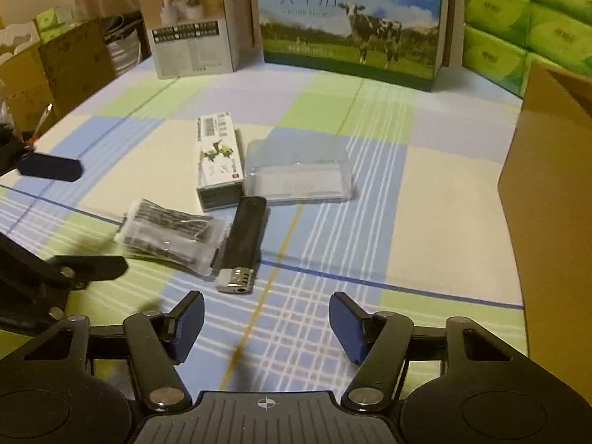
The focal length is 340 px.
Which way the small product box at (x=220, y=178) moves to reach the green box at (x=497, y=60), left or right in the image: right.
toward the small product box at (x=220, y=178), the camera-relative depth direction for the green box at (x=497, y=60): closer
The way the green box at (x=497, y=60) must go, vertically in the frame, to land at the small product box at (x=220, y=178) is down.
